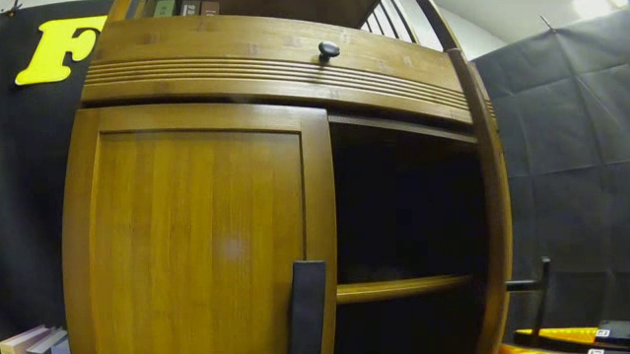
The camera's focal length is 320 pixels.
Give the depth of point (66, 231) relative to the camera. 23.1 centimeters.
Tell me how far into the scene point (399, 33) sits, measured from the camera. 71.4 centimeters.
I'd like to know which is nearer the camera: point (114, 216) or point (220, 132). Point (114, 216).
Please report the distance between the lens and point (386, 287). 36.4 centimeters.
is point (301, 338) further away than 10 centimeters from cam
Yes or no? Yes.
